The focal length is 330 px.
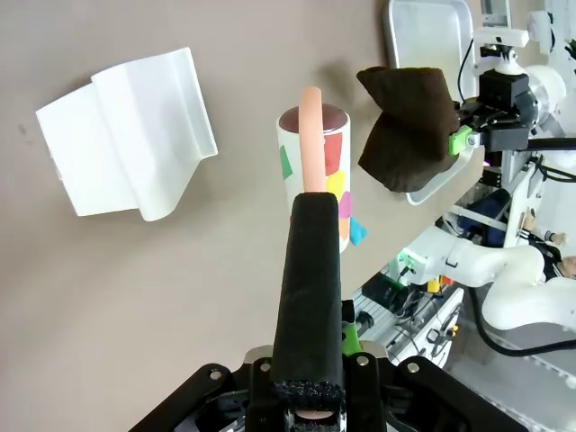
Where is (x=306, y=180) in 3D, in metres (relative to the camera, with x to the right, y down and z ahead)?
(0.009, -0.019, 0.153)

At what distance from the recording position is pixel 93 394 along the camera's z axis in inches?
12.20

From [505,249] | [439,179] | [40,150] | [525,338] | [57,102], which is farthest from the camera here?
[525,338]

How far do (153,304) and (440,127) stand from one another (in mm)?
358

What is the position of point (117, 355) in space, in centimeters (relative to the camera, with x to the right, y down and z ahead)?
(-19.8, 15.7, 32.0)

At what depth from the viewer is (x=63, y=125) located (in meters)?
0.203

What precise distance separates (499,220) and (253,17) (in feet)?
7.127

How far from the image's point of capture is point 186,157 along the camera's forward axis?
10.39 inches

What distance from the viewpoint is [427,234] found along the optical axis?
0.860 meters

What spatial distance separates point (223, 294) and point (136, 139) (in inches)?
9.67

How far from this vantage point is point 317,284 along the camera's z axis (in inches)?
4.08

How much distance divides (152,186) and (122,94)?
65mm

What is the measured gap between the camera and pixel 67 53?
0.200m

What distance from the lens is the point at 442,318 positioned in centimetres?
110.6

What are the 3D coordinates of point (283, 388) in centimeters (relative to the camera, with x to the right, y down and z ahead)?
(-0.1, 4.5, 8.0)

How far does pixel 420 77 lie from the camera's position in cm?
28.2

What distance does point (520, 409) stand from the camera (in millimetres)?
2132

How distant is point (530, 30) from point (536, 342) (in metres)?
2.892

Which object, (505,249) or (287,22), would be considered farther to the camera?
(505,249)

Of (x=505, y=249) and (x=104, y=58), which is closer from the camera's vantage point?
(x=104, y=58)

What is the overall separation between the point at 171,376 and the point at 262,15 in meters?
0.447

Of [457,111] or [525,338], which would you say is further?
[525,338]

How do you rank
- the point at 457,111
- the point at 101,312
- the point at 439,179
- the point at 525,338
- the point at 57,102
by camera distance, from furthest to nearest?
the point at 525,338 > the point at 439,179 > the point at 457,111 > the point at 101,312 > the point at 57,102
